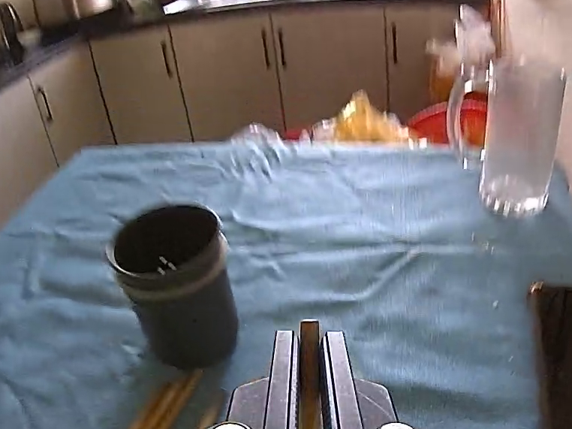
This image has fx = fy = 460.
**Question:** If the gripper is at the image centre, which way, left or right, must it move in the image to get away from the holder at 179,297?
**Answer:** right

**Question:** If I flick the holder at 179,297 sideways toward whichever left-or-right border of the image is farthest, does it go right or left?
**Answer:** right

